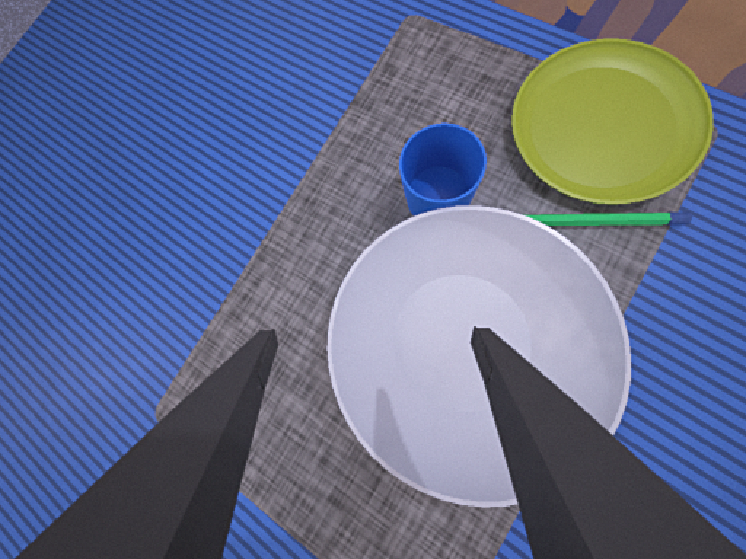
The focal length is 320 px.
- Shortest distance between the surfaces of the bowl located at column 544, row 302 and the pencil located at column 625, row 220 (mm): 25 millimetres
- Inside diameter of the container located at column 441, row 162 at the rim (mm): 51 millimetres
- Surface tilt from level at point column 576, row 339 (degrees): 46 degrees
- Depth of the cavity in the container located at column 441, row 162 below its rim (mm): 51 millimetres
